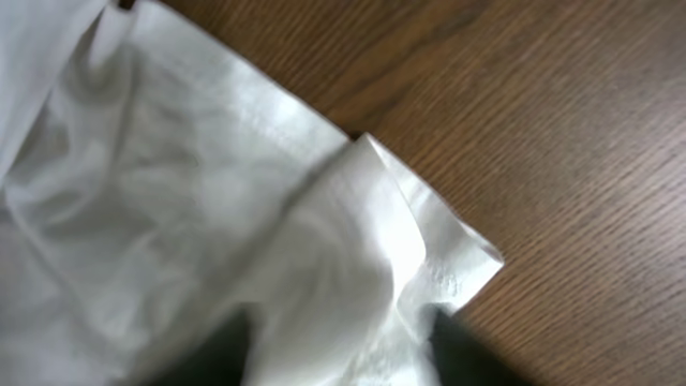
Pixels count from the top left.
> Is pixel (401, 181) in front of pixel (35, 143), as seen from the camera? (Y/N)
Y
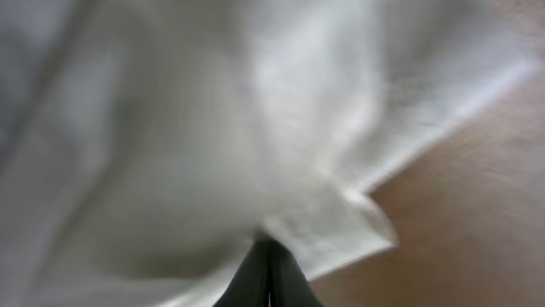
> Is pixel (327, 247) in front of pixel (35, 102), as seen from the camera? (Y/N)
N
